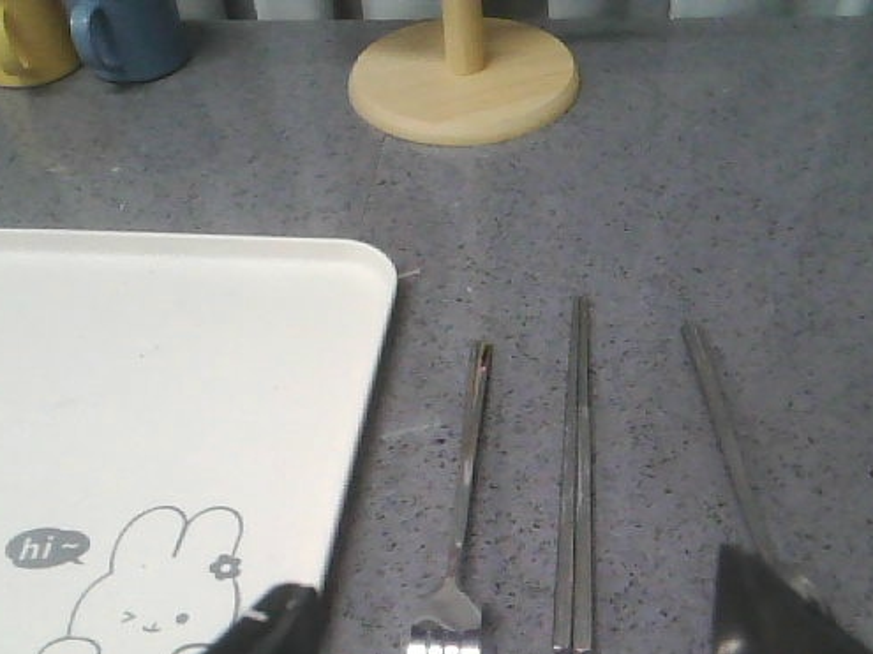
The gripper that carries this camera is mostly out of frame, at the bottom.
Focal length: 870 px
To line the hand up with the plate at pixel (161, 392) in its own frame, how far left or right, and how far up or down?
Move the gripper 158 mm to the left and 61 mm down.
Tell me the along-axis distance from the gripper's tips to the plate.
Still 265 mm.
